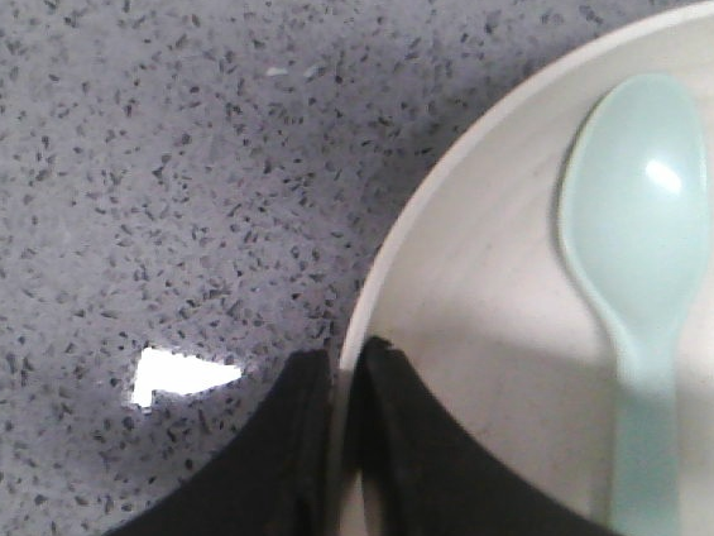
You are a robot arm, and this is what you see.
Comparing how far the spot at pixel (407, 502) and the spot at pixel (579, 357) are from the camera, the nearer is the spot at pixel (407, 502).
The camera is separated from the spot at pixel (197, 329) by 14.8 cm.
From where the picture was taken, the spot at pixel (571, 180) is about 14.4 cm away.
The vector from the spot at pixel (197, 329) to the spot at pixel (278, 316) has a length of 2.0 cm.
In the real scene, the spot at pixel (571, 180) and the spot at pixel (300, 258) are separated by 6.6 cm, point to point.
